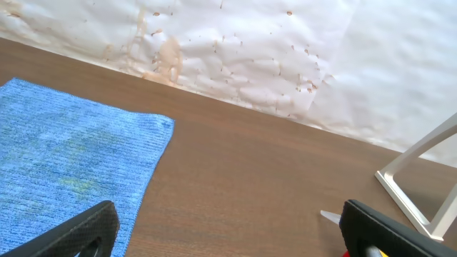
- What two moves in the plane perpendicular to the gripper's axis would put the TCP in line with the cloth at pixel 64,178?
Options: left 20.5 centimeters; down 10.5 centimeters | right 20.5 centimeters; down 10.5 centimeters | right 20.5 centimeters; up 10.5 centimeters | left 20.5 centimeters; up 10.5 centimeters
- left 20.5 centimeters; down 10.5 centimeters
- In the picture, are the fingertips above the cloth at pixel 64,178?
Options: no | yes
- no
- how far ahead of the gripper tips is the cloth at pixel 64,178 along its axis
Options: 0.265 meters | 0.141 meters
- 0.141 meters
